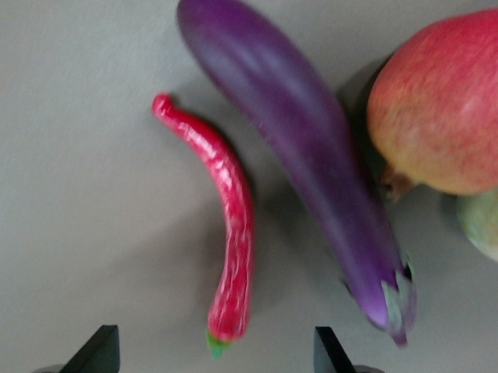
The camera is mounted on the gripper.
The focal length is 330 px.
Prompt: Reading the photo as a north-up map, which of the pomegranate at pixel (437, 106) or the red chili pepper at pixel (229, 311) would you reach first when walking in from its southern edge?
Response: the red chili pepper

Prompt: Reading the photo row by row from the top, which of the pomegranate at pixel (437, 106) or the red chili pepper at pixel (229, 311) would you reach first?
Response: the pomegranate

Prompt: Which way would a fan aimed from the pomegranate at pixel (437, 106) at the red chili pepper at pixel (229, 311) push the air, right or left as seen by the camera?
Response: left

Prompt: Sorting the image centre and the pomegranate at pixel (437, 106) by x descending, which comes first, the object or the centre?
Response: the object

